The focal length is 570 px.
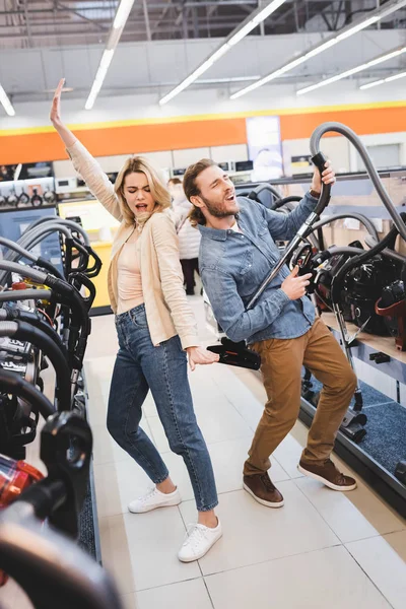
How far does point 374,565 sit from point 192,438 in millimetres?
882

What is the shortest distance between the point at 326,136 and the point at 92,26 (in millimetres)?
7281

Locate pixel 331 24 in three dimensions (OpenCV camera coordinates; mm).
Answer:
(3724, -8111, 16422)

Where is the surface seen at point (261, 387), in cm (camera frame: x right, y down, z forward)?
(47, 67, 456)

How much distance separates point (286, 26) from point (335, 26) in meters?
2.28

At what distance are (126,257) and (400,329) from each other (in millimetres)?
1487

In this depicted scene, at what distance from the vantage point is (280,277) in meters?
2.55

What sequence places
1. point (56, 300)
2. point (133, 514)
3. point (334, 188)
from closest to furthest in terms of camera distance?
1. point (56, 300)
2. point (133, 514)
3. point (334, 188)

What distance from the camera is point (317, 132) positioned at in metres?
2.39

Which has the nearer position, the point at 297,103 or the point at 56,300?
the point at 56,300

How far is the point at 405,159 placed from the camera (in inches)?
683

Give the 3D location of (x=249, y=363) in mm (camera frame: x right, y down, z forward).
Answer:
(200, 257, 2455)

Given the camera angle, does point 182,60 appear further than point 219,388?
Yes

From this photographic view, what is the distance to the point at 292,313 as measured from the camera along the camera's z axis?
2.52m

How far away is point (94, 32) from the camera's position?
1549cm

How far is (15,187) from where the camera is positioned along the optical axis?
849 cm

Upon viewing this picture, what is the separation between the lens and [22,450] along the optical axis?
1559 mm

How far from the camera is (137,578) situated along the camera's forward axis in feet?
7.69

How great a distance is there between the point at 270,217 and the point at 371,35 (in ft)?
50.4

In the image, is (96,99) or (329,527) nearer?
(329,527)

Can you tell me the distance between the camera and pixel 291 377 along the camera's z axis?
251 cm

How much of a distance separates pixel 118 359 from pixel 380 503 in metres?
1.43

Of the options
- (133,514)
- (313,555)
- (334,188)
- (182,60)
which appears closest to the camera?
(313,555)
